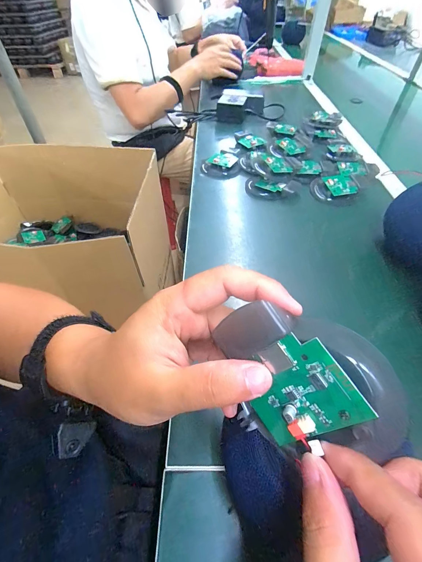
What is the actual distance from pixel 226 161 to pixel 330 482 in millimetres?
598

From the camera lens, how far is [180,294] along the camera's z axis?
0.159 meters

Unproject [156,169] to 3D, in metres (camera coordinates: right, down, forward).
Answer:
(-0.168, -0.344, 0.814)

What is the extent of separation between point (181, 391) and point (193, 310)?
4.5 cm

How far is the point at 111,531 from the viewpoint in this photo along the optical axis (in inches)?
10.88

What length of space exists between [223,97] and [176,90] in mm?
190

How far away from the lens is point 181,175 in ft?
3.815

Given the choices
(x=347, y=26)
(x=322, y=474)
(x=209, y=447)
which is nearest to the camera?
(x=322, y=474)

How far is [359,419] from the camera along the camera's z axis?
5.06 inches

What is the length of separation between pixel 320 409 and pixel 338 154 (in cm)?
64.2

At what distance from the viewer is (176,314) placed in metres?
0.158

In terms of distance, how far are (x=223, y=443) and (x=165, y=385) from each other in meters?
0.150

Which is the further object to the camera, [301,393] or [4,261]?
[4,261]

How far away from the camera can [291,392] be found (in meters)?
0.144

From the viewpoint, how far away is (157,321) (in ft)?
0.522

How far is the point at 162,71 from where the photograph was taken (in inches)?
41.70

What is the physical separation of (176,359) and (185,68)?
1067 millimetres

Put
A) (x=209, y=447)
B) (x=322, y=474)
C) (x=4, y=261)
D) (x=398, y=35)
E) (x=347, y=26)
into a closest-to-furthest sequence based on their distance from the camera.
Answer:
(x=322, y=474)
(x=209, y=447)
(x=4, y=261)
(x=398, y=35)
(x=347, y=26)

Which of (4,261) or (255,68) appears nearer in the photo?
(4,261)

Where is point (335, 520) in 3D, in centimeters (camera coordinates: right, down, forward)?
(5.5, 10.5, 11.6)

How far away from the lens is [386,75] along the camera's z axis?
5.219 feet

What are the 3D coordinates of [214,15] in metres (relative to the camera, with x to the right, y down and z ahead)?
(0.019, -1.488, 1.481)
